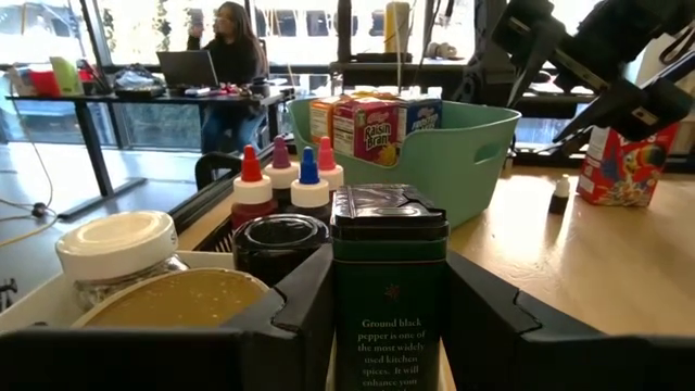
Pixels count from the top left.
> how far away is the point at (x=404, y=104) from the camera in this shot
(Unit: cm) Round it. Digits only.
43
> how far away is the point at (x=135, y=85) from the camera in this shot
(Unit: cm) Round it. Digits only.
208
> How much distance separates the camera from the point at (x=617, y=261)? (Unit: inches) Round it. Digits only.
13
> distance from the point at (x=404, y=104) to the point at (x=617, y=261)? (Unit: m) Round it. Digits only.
0.28
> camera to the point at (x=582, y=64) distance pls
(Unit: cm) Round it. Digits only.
34
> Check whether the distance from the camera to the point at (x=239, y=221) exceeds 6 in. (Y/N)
Y.
